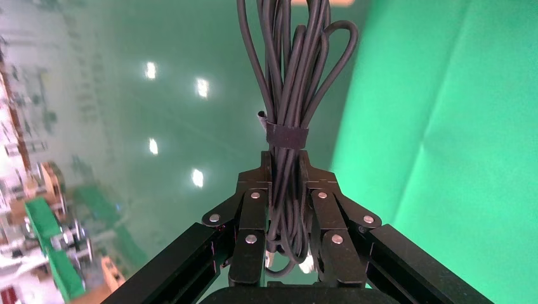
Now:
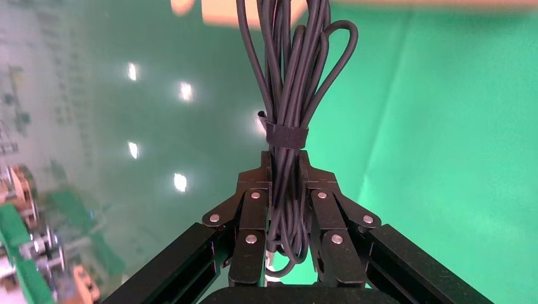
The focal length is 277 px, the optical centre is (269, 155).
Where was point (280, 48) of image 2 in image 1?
on the gripper
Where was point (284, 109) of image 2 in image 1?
on the gripper
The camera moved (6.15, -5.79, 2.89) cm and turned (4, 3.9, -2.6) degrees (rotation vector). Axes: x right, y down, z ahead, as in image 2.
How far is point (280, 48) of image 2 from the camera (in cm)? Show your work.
Same point in image 1: it moves with the camera, so can't triangulate
Depth ≈ 13.7 cm
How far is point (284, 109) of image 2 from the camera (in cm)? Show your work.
Same point in image 1: it moves with the camera, so can't triangulate
Depth ≈ 13.8 cm
